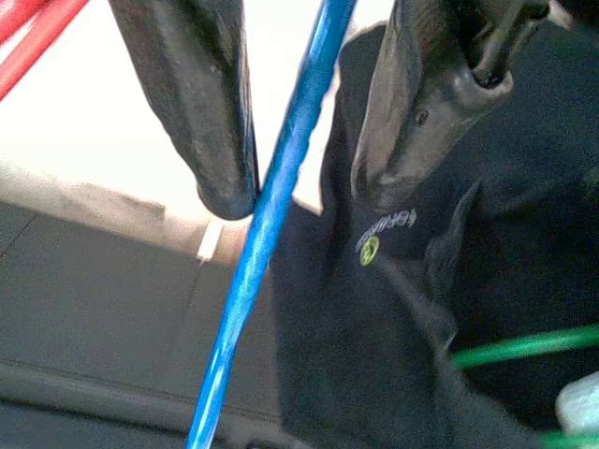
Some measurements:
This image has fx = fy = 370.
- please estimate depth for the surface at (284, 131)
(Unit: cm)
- 8.2cm
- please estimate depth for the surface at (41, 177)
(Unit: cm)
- 88.0cm
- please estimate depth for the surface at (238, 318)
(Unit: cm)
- 10.5cm
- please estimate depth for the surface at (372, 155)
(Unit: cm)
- 8.6cm
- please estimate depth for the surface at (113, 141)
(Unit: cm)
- 81.1cm
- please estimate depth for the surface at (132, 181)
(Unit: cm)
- 87.0cm
